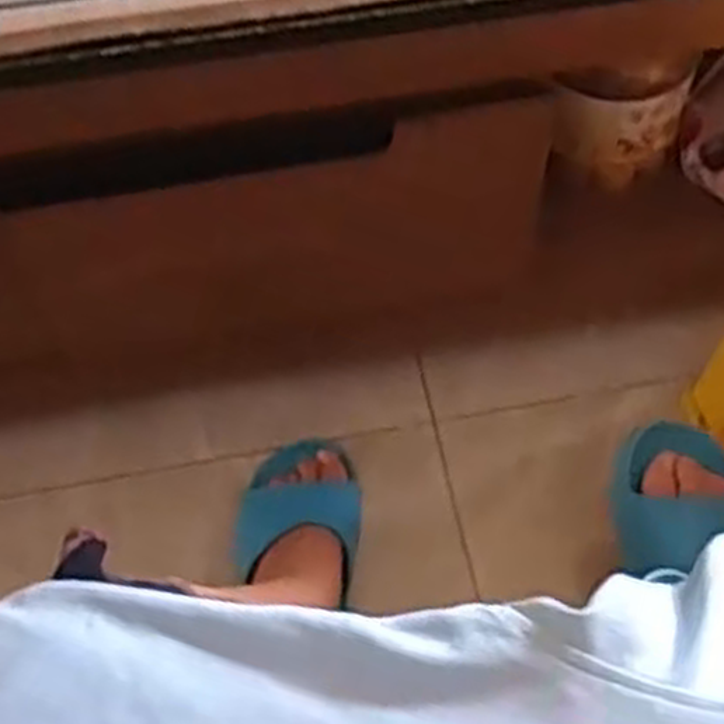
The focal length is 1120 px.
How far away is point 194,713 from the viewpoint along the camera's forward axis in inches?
16.18

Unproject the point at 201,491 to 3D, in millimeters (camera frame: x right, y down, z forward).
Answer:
(-138, 113, 964)

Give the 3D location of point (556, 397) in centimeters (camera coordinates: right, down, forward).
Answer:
(16.9, 3.2, 96.8)

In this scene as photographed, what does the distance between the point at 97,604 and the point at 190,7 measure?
38.0 centimetres

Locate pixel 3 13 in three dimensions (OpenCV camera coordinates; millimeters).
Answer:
(-211, -204, 684)

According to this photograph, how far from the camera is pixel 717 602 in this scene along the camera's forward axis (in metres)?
0.439

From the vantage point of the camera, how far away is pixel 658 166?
0.964 m

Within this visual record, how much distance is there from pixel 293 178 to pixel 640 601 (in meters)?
0.481

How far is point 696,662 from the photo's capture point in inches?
16.50

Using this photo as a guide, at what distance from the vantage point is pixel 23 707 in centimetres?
40.9

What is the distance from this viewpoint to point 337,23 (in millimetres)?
671

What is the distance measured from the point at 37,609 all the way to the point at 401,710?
15.0cm

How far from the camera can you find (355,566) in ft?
2.959

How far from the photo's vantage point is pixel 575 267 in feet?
3.305

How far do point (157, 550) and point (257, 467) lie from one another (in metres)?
0.112

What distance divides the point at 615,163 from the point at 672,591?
57.0 centimetres

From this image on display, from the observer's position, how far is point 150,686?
41.6 centimetres
